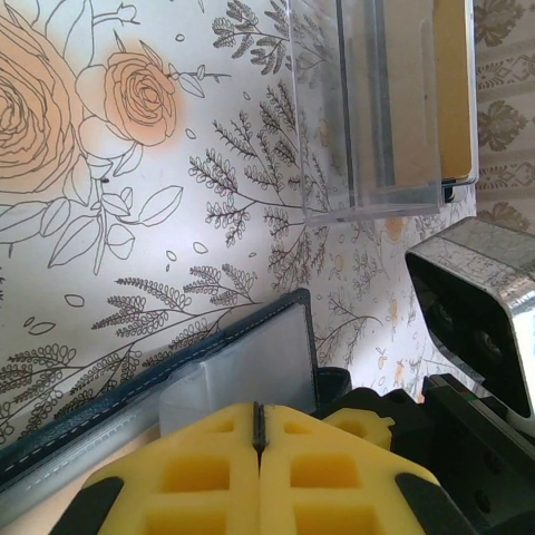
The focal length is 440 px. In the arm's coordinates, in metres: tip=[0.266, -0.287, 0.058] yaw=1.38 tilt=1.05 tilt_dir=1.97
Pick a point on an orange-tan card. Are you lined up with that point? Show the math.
Orange-tan card: at (453, 90)
Where the gripper would land if it went straight down: (128, 400)
Error right in the picture ≈ 0.100 m
Error up in the picture ≈ 0.105 m
Picture right, in the arm's axes = (cos(yaw), sin(yaw)) = (cos(1.38), sin(1.38)) = (0.190, 0.982)
Picture up, in the arm's axes = (-sin(yaw), cos(yaw)) = (-0.982, 0.190)
Move = error right × picture right + error up × picture up = 0.100 × (0.190, 0.982) + 0.105 × (-0.982, 0.190) = (-0.084, 0.118) m
Goal = tip + move = (0.266, -0.287) + (-0.084, 0.118) = (0.182, -0.169) m
Distance to move = √((-0.084)² + 0.118²) = 0.145 m
Lined up (within 0.02 m)? 0.145 ≥ 0.02, so no
